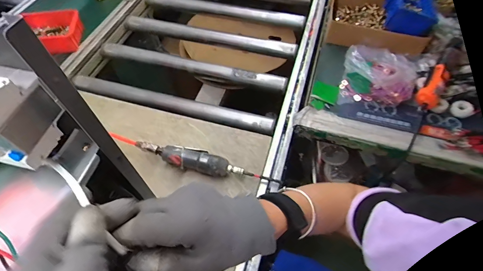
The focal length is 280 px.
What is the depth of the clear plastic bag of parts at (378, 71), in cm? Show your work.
Edge pixels: (343, 75), (417, 75)
Physical span parallel to the image plane ≈ 18.2 cm
Apparent span = 417 − 343 = 74 px
Distance from the camera = focal length × physical span ÷ apparent span = 280 × 18.2 ÷ 74 = 68.9 cm
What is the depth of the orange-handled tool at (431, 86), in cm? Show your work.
Edge pixels: (445, 64), (418, 105)
Physical span parallel to the image plane ≈ 11.3 cm
Apparent span = √((445 − 418)² + (105 − 64)²) = 49 px
Distance from the camera = focal length × physical span ÷ apparent span = 280 × 11.3 ÷ 49 = 64.6 cm
